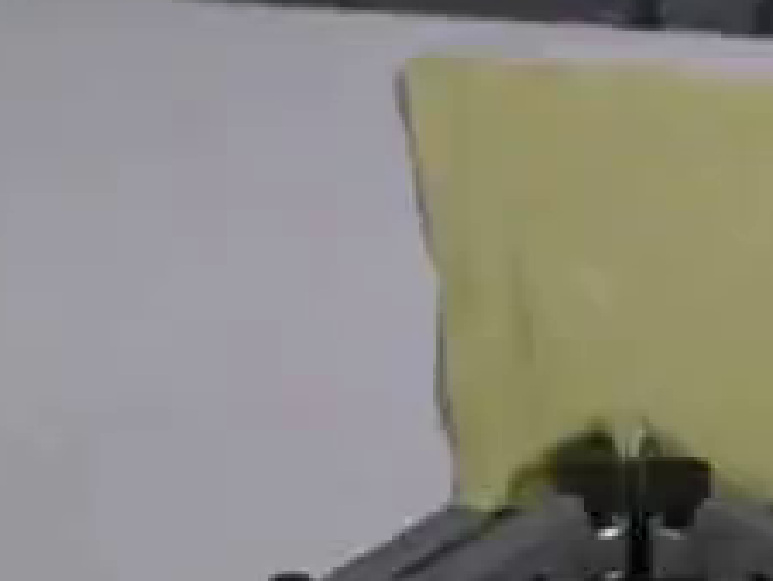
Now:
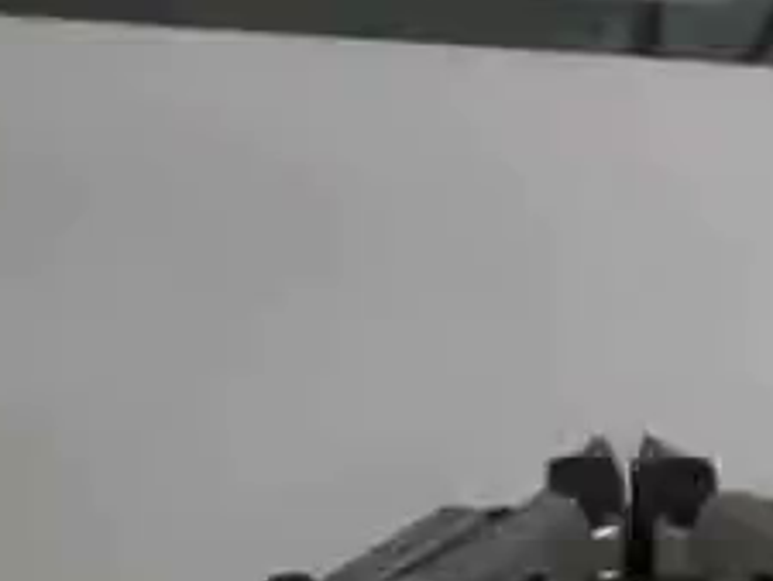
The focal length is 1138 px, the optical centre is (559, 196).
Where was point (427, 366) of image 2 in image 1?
[286, 315]
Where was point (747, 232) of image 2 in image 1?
[647, 194]
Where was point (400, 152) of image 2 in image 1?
[310, 115]
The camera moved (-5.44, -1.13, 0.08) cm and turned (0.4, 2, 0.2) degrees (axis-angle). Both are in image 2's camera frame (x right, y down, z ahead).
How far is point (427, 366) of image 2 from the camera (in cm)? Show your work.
Same point in image 1: (286, 315)
Lens distortion: small
Corrected for the turn = (286, 315) rotated by (-0.4, -2, -0.2) degrees = (244, 325)
Shift in x = 244 − 427 = -183 px
Pixels from centre = 244 − 559 = -315 px
Depth = (focal length × move right − pixels from centre × move ahead) ÷ shift = (1138 × (-5.44) − (-315) × 0.08) ÷ (-183) = (-6190.72 − (-25.2)) ÷ (-183) = -6165.52 ÷ (-183) = 33.7 cm
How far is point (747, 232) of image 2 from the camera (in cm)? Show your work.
Same point in image 1: (647, 194)
Lens distortion: small
Corrected for the turn = (647, 194) rotated by (-0.4, -2, -0.2) degrees = (607, 202)
Shift in x = 607 − 747 = -140 px
Pixels from centre = 607 − 559 = 48 px
Depth = (focal length × move right − pixels from centre × move ahead) ÷ shift = (1138 × (-5.44) − 48 × 0.08) ÷ (-140) = (-6190.72 − 3.84) ÷ (-140) = -6194.56 ÷ (-140) = 44.2 cm
